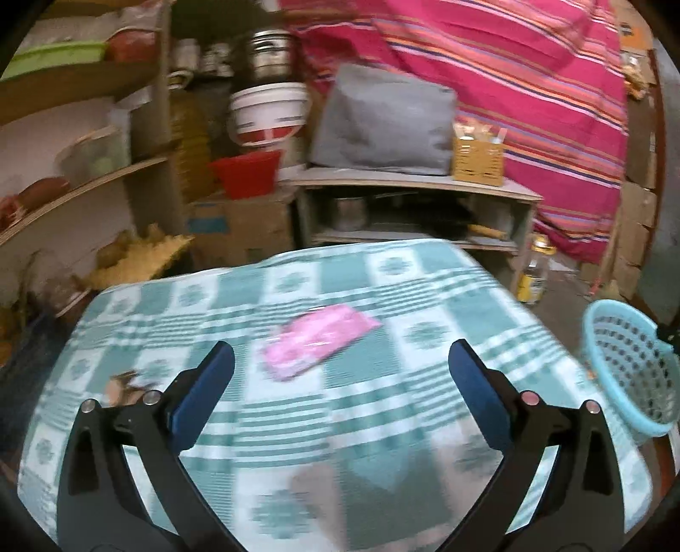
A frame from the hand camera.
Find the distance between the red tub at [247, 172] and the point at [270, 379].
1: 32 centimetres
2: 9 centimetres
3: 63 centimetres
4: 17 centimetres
3
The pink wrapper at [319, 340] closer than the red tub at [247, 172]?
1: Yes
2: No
1
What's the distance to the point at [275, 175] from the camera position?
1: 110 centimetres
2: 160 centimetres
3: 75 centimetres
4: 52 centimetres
3
